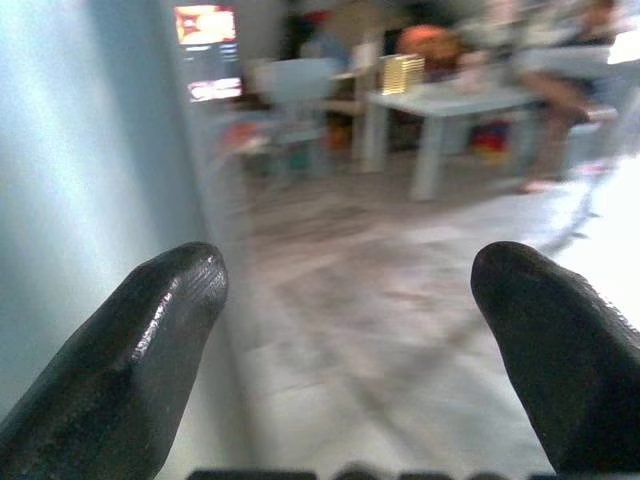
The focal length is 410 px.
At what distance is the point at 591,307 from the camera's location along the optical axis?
0.07 meters

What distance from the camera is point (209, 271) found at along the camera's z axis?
9.0cm

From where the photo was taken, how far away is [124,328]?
0.06 m

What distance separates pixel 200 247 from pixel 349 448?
87.7 centimetres

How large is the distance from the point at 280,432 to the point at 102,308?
905 millimetres

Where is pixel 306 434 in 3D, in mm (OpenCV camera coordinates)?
(-36, 419, 875)

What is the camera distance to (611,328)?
0.213ft

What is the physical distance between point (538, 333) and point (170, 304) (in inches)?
2.78

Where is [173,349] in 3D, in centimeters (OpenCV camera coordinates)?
(-2.7, 1.9, 7.2)

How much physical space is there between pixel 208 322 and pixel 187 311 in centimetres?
1.3

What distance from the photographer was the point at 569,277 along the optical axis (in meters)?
0.08

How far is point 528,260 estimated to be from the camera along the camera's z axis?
0.305ft

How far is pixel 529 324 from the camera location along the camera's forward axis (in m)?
0.08

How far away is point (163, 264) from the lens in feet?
0.26

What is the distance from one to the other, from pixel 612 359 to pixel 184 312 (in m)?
0.07

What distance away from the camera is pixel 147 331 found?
0.214 ft

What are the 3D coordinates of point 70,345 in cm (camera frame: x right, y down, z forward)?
(-4.1, 1.7, 6.5)
